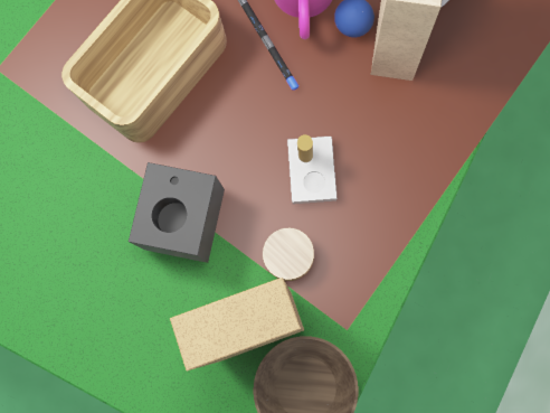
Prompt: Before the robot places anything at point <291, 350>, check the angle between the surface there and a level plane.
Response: approximately 61 deg

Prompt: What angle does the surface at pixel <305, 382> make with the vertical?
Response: approximately 90 deg

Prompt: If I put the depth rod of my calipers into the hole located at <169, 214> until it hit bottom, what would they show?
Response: approximately 3.2 centimetres

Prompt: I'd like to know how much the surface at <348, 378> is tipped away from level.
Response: approximately 61 deg

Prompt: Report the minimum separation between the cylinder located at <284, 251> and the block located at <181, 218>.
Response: approximately 5.1 centimetres

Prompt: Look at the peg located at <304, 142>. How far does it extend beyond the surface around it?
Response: approximately 5.4 centimetres

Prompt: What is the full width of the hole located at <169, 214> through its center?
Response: approximately 3.2 centimetres

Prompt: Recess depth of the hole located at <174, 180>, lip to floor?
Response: approximately 0.5 centimetres

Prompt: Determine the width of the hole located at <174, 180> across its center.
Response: approximately 0.8 centimetres

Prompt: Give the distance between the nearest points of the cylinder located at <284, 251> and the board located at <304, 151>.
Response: approximately 2.7 centimetres

